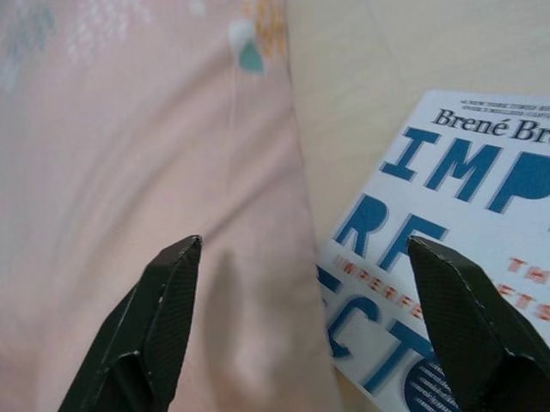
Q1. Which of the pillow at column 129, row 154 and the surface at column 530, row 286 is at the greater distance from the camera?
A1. The pillow at column 129, row 154 is further away.

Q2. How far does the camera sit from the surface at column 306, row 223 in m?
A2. 0.231 metres from the camera.

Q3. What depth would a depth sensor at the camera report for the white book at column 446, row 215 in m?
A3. It's 0.188 metres away.

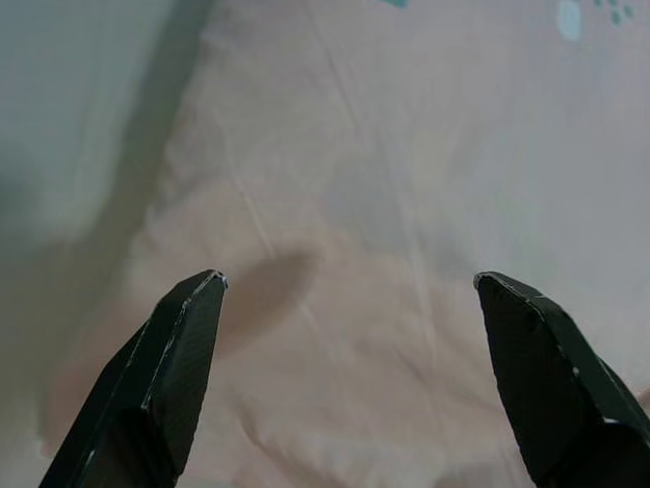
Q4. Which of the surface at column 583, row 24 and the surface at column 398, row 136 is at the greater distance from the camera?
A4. The surface at column 583, row 24 is further away.

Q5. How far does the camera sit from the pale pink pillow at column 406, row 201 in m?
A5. 0.173 metres from the camera.

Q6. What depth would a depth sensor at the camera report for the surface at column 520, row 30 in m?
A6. It's 0.201 metres away.

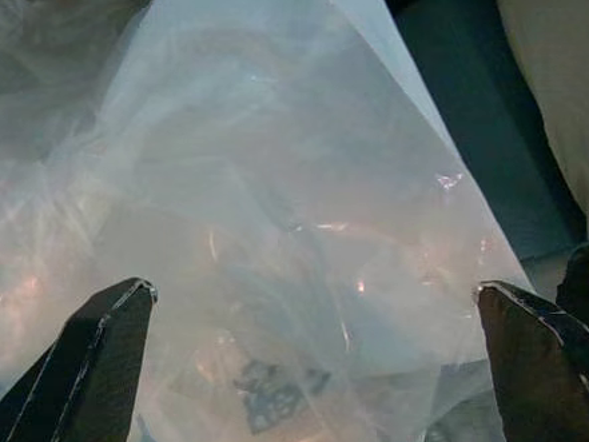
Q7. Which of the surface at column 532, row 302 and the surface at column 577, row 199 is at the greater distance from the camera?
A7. The surface at column 577, row 199 is further away.

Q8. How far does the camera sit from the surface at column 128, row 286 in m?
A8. 0.101 metres from the camera.

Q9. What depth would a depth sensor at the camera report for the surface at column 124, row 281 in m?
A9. It's 0.104 metres away.

